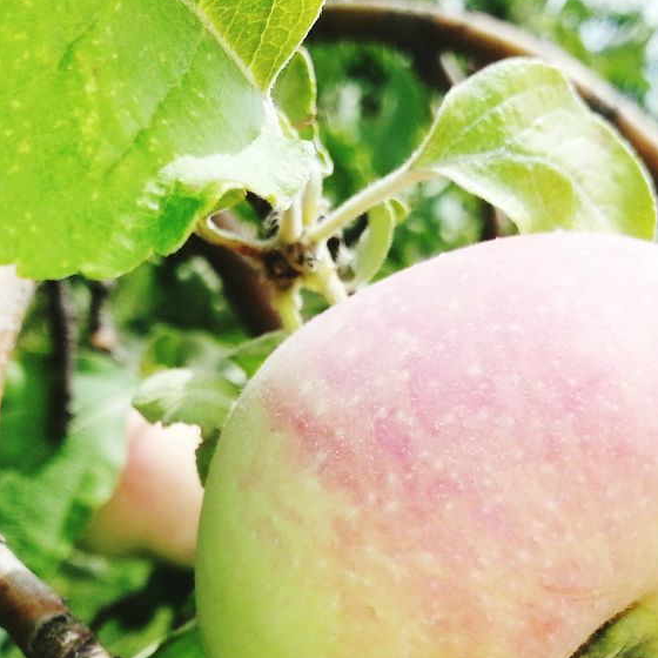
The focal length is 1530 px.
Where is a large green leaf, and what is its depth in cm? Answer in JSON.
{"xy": [536, 154], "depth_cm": 18.0}
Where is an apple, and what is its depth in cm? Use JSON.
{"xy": [538, 576], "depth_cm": 15.0}
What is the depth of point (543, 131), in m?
0.181
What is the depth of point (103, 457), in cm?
23.6
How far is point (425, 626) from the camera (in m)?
0.149
